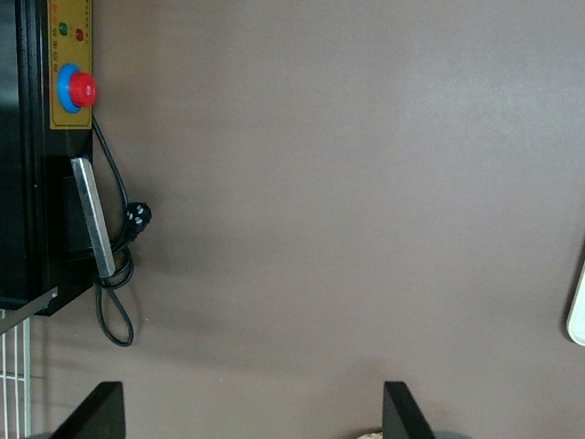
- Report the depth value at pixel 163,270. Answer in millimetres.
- 647 millimetres
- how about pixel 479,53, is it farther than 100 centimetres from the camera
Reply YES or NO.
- NO
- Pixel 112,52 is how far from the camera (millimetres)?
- 589 millimetres
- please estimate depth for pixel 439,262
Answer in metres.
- 0.610 metres
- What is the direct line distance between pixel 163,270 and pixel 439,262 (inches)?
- 15.5 inches
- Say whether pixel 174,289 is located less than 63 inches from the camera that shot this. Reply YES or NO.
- YES
